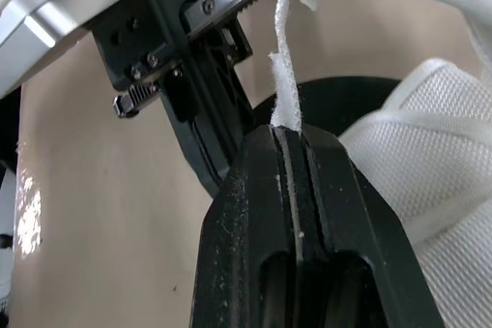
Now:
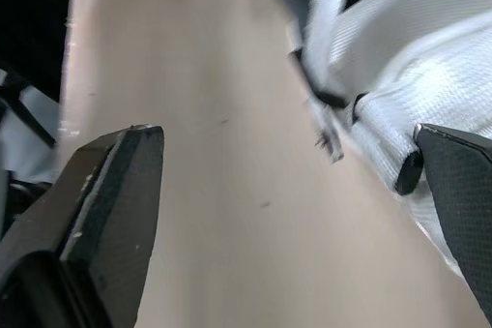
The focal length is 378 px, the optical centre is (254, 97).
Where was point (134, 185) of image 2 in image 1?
on the gripper
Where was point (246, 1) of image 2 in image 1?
hidden
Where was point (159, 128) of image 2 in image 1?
on the gripper
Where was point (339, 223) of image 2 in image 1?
out of view
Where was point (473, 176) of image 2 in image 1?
on the gripper
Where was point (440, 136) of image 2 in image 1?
on the gripper
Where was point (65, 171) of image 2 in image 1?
on the gripper
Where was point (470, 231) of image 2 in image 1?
on the gripper
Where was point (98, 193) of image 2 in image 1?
on the gripper
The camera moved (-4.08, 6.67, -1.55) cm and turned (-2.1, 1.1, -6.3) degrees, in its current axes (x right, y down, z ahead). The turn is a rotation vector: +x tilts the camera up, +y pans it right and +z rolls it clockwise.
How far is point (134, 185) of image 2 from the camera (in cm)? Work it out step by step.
In image 1: it moves with the camera, so can't triangulate
Estimated depth ≈ 7.6 cm
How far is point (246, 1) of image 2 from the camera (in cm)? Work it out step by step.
In image 1: hidden, so can't triangulate
Estimated depth ≈ 26.8 cm
